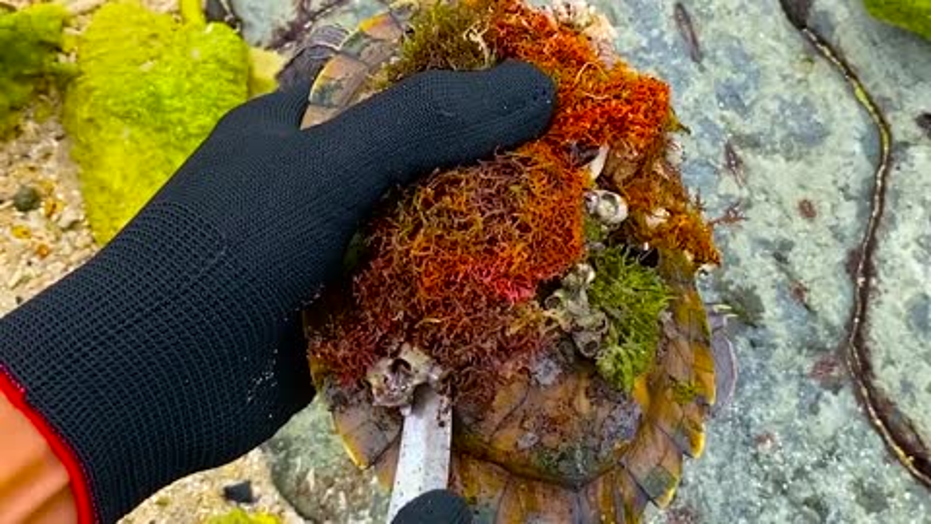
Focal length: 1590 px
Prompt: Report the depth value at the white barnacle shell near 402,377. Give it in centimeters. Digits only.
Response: 54.8

